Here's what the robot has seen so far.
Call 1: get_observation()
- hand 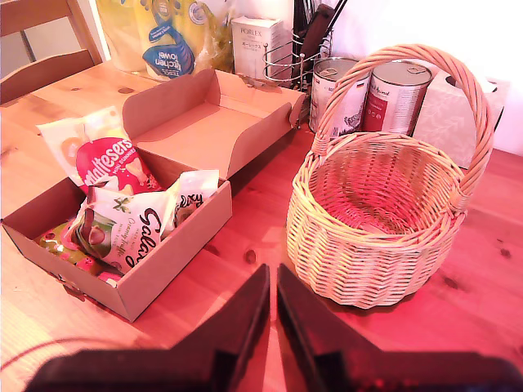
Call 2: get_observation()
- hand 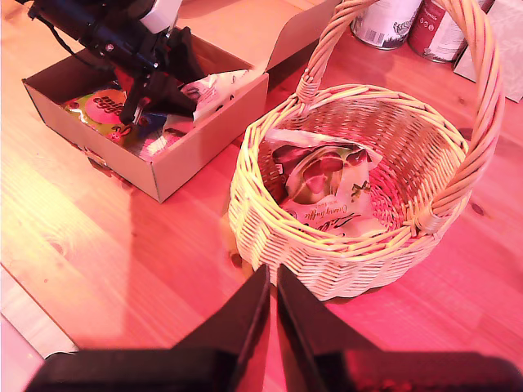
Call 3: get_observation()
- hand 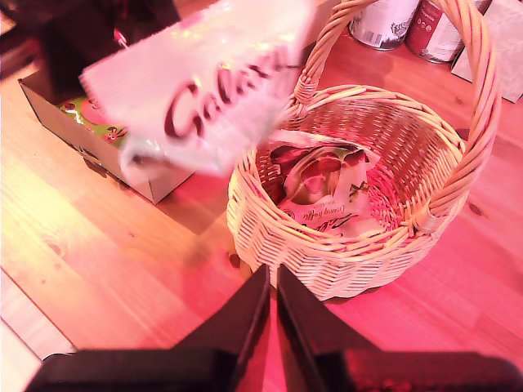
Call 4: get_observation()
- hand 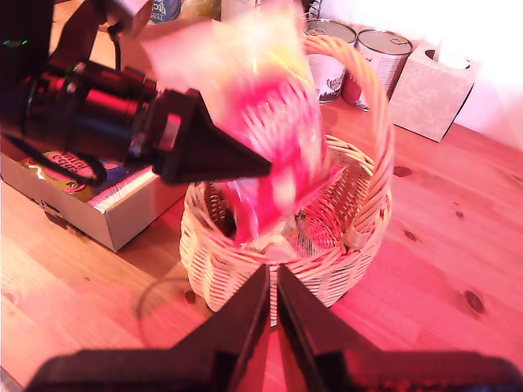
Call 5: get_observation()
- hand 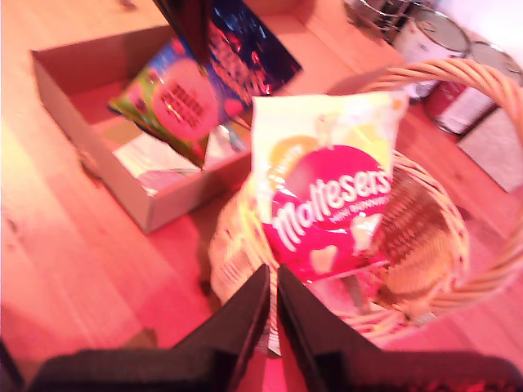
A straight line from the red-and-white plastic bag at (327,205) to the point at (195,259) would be 16.0 cm long.
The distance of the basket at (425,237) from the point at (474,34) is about 43.0 cm.
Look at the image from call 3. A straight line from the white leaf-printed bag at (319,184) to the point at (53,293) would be 26.7 cm long.
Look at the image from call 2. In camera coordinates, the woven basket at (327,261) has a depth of 28.2 cm.
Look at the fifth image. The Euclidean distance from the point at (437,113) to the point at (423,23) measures 14.7 cm.
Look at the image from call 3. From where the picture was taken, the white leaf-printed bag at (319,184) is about 34.0 cm away.
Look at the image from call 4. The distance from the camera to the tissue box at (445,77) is 60.0 cm.
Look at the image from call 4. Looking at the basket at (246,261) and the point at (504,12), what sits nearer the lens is the basket at (246,261).
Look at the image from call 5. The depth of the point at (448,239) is 34.4 cm.
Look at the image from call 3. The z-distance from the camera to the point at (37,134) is 45.5 cm.
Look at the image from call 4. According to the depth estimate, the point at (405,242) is 49.4 cm from the camera.
